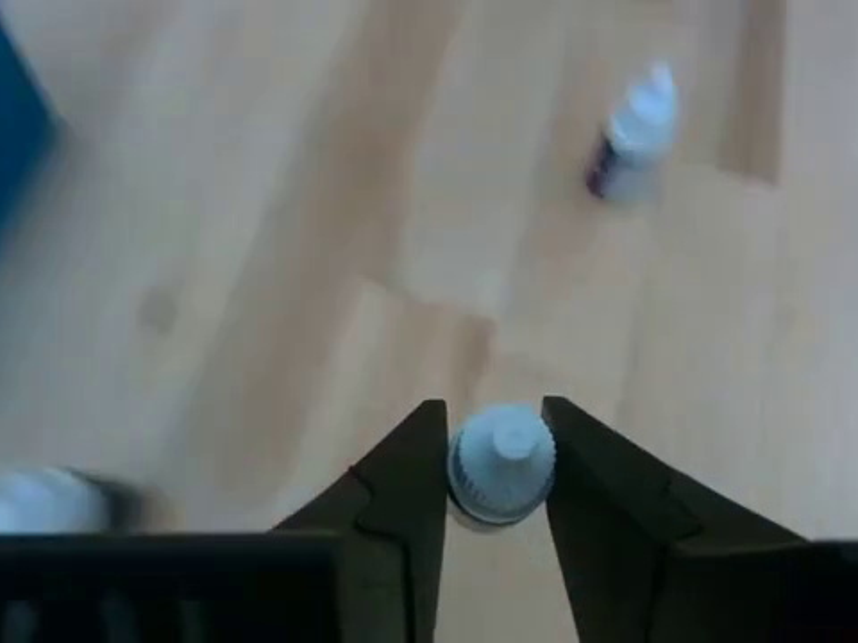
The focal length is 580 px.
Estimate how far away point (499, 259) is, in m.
0.19
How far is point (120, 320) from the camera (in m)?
0.17
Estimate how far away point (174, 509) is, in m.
0.16
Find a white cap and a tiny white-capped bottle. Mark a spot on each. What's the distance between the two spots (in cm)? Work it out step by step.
White cap: pixel (501, 458), depth: about 8.3 cm
Tiny white-capped bottle: pixel (635, 143), depth: about 18.5 cm
Difference across the image: about 9.4 cm
Depth difference = 18.5 - 8.3 = 10.2 cm
Total distance = sqrt(difference across the image^2 + depth difference^2) = sqrt(9.4^2 + 10.2^2) = 13.9 cm
